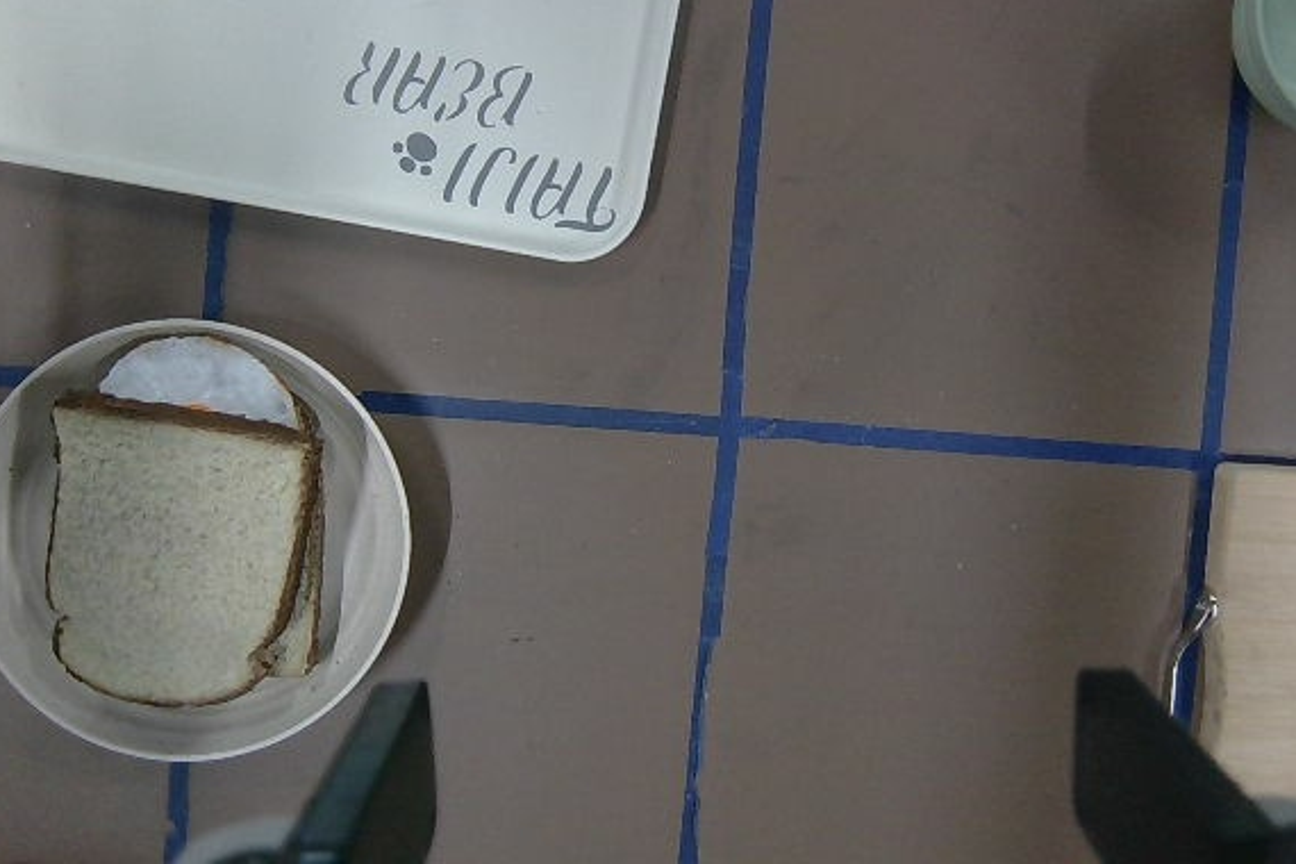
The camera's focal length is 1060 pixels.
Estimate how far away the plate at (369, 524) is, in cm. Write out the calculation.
True span ≈ 20.1 cm
Edges: (156, 757), (218, 323)
Span in pixels = sqrt((218 - 156)^2 + (757 - 323)^2) = 438 px
Distance = focal length * true span / span in pixels = 1060 * 20.1 / 438 = 48.6 cm
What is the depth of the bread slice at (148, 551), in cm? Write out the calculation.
True span ≈ 10.8 cm
Edges: (50, 541), (301, 568)
Span in pixels = sqrt((301 - 50)^2 + (568 - 541)^2) = 252 px
Distance = focal length * true span / span in pixels = 1060 * 10.8 / 252 = 45.4 cm
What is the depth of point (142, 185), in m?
0.49
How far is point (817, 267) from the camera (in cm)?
50.2
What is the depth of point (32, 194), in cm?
48.6
